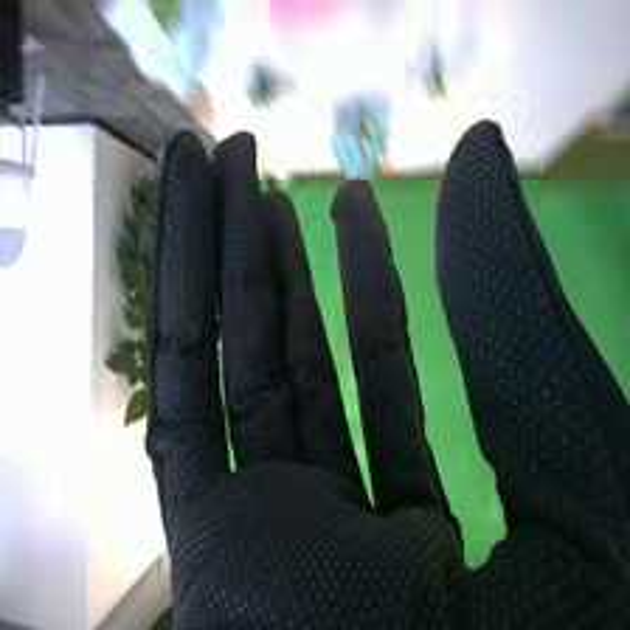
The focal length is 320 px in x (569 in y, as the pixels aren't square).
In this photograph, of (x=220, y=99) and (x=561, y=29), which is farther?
(x=220, y=99)

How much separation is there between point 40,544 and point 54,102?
186.3 centimetres

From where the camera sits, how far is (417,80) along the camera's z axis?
0.213 meters

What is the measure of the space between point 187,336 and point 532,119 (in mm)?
270

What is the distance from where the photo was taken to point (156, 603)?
10.395 feet

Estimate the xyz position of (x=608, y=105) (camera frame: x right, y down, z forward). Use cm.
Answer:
(20.4, -8.2, 22.1)

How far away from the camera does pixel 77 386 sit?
95.34 inches

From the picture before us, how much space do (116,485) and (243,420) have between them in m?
3.129

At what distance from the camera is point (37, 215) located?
2.418 metres

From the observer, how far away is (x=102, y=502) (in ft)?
8.260

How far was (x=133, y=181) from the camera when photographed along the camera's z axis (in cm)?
267.3

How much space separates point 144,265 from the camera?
8.738 ft

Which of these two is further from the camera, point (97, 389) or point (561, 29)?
point (97, 389)

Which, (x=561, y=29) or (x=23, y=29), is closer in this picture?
(x=561, y=29)

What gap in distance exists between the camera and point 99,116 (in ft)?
7.295

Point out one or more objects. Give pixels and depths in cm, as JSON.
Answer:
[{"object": "leafy plant", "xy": [136, 302], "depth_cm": 266.5}]

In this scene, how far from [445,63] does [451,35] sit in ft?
0.063

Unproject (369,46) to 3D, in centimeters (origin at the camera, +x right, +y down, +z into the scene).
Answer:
(3.2, -9.2, 19.3)
